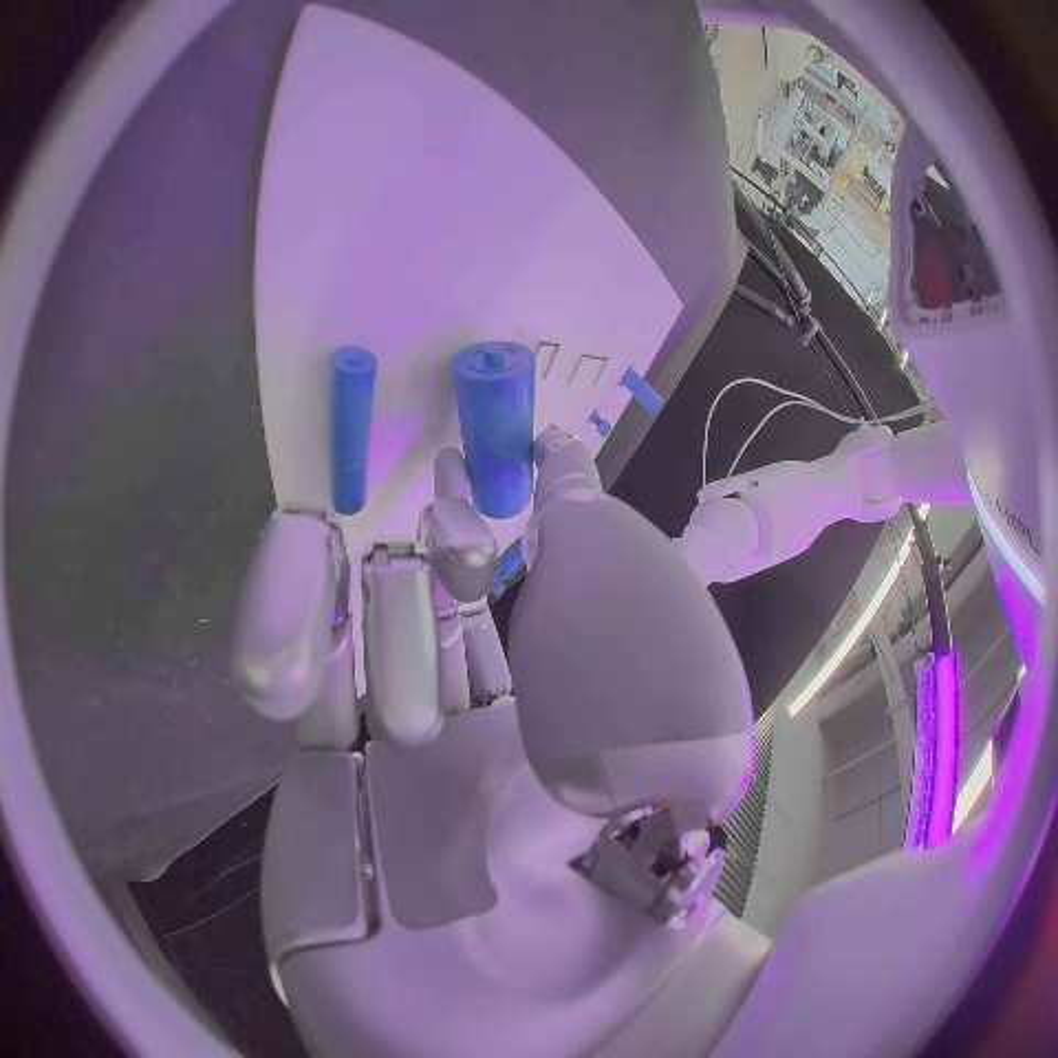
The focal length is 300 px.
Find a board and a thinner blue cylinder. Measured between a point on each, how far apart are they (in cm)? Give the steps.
Board: pixel (422, 245), depth ≈ 7.4 cm
Thinner blue cylinder: pixel (353, 426), depth ≈ 8.3 cm
Difference in the image plane ≈ 5.0 cm
Depth difference = 8.3 − 7.4 = 0.9 cm
Total distance = √(difference in the image plane² + depth difference²) = √(5.0² + 0.9²) = 5.1 cm
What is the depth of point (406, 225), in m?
0.067
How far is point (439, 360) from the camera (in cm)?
11.1
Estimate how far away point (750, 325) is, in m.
0.520
